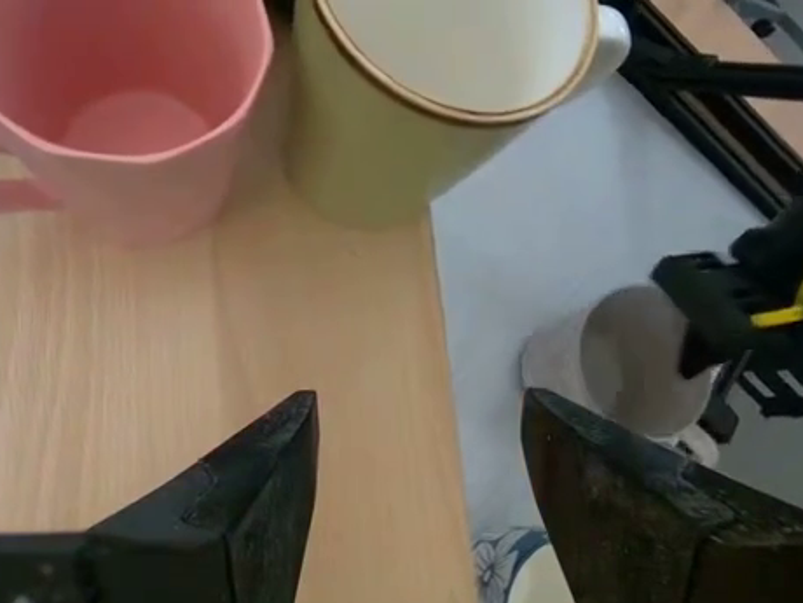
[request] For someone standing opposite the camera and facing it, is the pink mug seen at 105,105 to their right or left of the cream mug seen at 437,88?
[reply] Right
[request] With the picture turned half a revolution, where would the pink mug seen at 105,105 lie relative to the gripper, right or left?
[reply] Right
